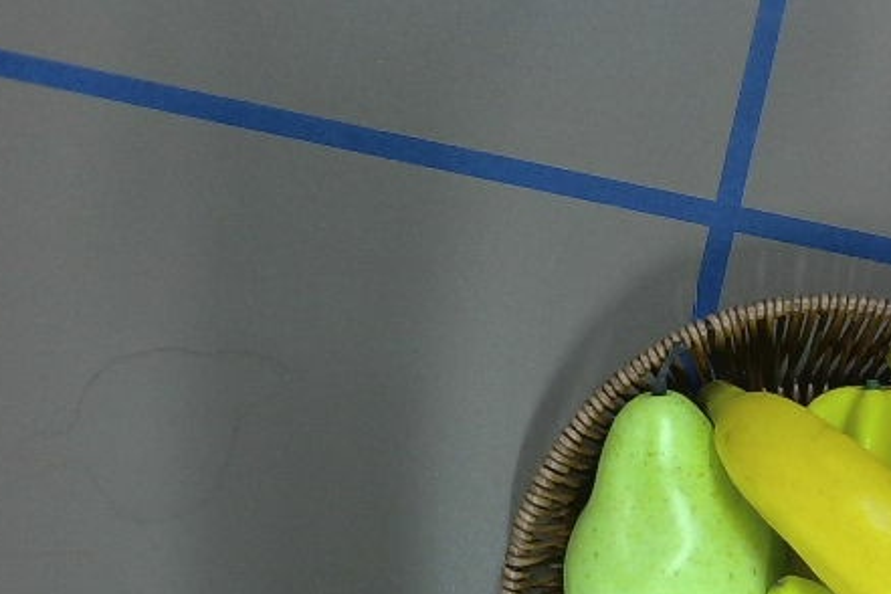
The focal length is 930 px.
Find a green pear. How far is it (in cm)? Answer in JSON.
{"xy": [675, 562], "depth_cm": 29.1}
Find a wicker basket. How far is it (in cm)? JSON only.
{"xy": [797, 348], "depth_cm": 33.8}
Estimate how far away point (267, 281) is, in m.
0.360
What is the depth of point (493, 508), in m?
0.366
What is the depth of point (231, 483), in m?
0.363
